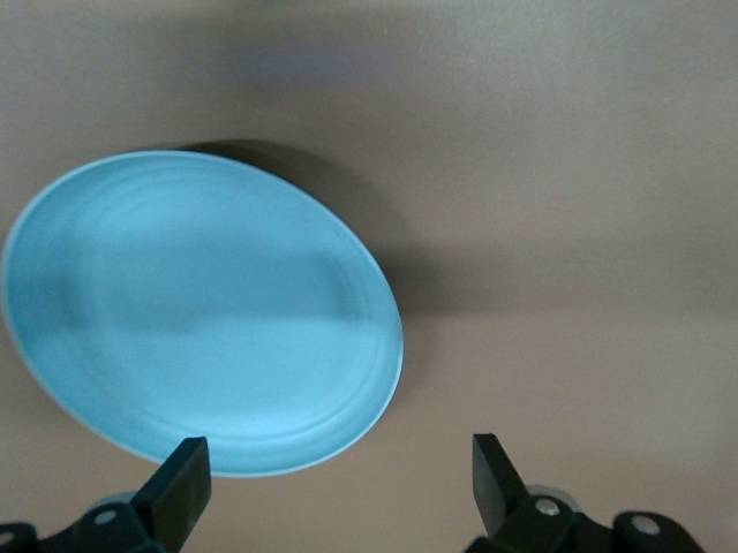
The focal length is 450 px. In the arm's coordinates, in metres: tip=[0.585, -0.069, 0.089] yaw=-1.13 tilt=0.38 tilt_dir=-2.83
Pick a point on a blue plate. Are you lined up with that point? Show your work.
Blue plate: pixel (188, 298)
Where the gripper would land: (358, 309)
Error right in the picture ≈ -0.093 m
Error up in the picture ≈ 0.004 m
Picture right, in the arm's axes = (cos(yaw), sin(yaw)) = (cos(-1.13), sin(-1.13)) = (0.427, -0.904)
Picture up, in the arm's axes = (-sin(yaw), cos(yaw)) = (0.904, 0.427)
Move = error right × picture right + error up × picture up = -0.093 × (0.427, -0.904) + 0.004 × (0.904, 0.427) = (-0.036, 0.086) m
New position = tip + move = (0.585, -0.069) + (-0.036, 0.086) = (0.549, 0.017) m
Distance to move = √((-0.036)² + 0.086²) = 0.093 m
Lined up (within 0.02 m)? 0.093 ≥ 0.02, so no
